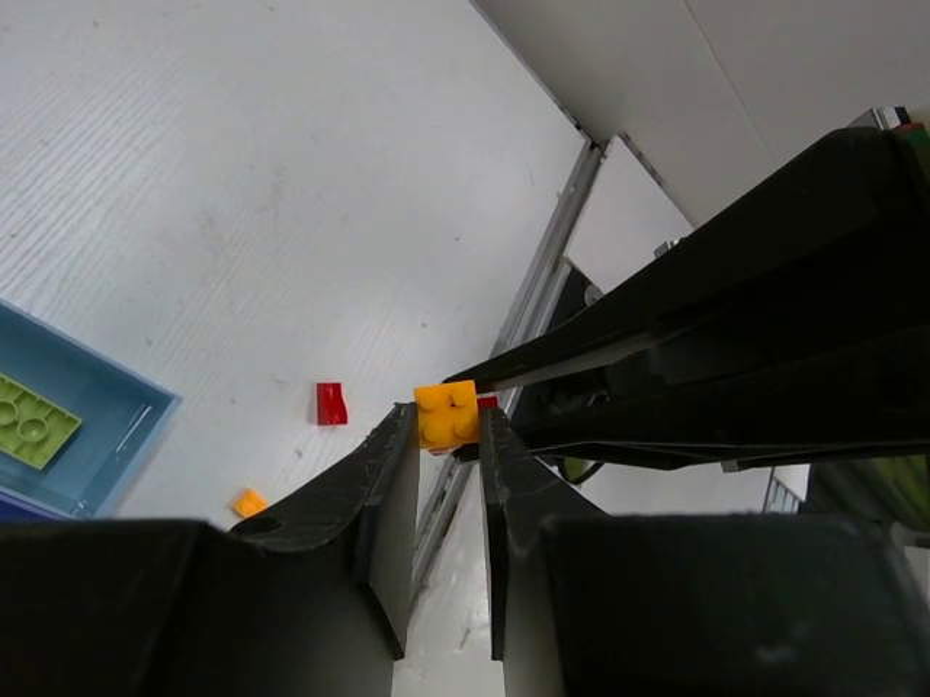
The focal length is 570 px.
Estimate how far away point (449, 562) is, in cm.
47.7
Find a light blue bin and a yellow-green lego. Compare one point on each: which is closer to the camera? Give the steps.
Light blue bin: pixel (124, 410), depth ≈ 34.0 cm
Yellow-green lego: pixel (37, 427), depth ≈ 30.0 cm
Compare the depths: 30.0 < 34.0
Answer: yellow-green lego
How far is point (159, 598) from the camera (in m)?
0.038
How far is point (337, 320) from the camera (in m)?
0.437
